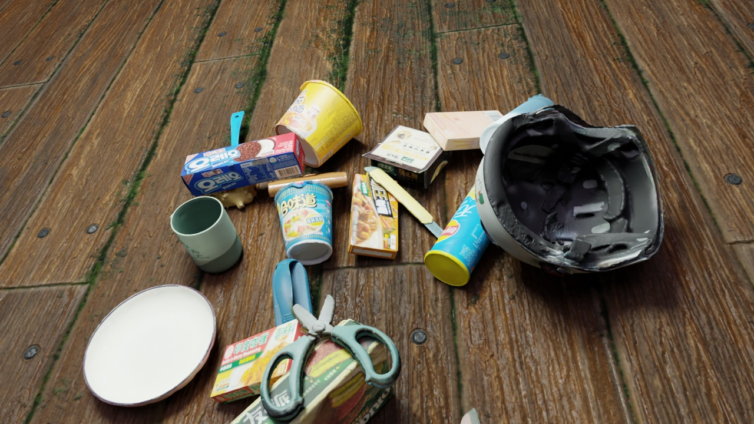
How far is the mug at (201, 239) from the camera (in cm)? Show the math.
Edges: (186, 201), (231, 267)
Actual size ≈ 12.9 cm
Apparent size = √((231 - 186)² + (267 - 201)²) = 80 px
Focal length ≈ 540 px
Depth = focal length × actual size / apparent size = 540 × 12.9 / 80 = 87.1 cm
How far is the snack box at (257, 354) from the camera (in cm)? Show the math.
Edges: (210, 396), (299, 323)
Actual size ≈ 15.0 cm
Apparent size = √((299 - 210)² + (396 - 323)²) = 115 px
Depth = focal length × actual size / apparent size = 540 × 15.0 / 115 = 70.4 cm
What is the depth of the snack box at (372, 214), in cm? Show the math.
Edges: (369, 175), (364, 255)
Actual size ≈ 13.1 cm
Apparent size = √((369 - 364)² + (255 - 175)²) = 80 px
Depth = focal length × actual size / apparent size = 540 × 13.1 / 80 = 88.4 cm
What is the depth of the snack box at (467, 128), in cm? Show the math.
Edges: (423, 119), (501, 116)
Actual size ≈ 13.9 cm
Apparent size = √((501 - 423)² + (119 - 116)²) = 78 px
Depth = focal length × actual size / apparent size = 540 × 13.9 / 78 = 96.2 cm
